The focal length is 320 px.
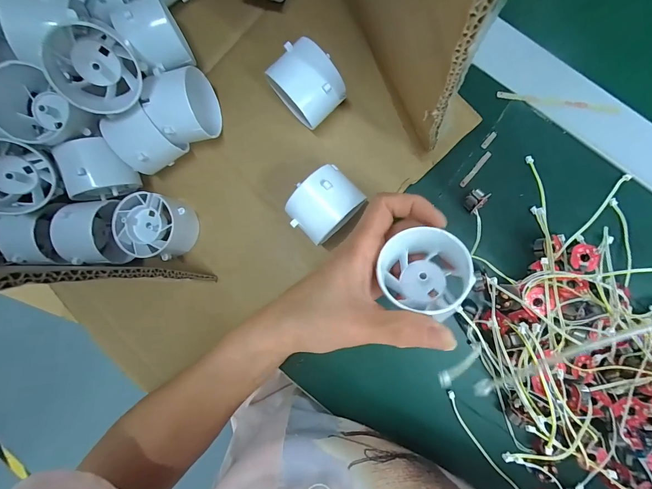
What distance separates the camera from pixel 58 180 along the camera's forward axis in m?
0.228

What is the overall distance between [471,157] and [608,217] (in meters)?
0.114

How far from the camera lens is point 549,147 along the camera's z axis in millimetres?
243

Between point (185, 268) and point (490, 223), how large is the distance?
0.823 ft

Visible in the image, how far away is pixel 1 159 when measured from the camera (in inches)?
8.57

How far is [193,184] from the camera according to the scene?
26.3 centimetres

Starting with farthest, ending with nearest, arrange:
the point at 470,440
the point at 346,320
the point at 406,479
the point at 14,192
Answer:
the point at 470,440 > the point at 14,192 > the point at 406,479 > the point at 346,320

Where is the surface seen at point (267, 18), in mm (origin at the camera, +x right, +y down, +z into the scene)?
(-47, -183, 254)

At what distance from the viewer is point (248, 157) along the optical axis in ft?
0.848

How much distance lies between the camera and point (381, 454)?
8.09 inches

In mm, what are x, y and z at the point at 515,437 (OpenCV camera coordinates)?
(151, 154, 250)

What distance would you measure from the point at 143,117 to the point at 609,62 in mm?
537

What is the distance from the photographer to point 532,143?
0.796 ft

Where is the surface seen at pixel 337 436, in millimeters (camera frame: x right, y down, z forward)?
(8, 128, 210)

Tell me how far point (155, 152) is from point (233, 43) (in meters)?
0.113

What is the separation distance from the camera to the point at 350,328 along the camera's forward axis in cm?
16.8

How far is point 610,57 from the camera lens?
15.46 inches

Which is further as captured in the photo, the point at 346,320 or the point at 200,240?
the point at 200,240

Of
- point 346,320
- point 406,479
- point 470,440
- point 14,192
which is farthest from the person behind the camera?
point 470,440

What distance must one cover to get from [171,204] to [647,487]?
1.338 ft

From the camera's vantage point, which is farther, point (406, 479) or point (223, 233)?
point (223, 233)

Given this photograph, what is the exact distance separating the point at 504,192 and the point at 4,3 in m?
0.350
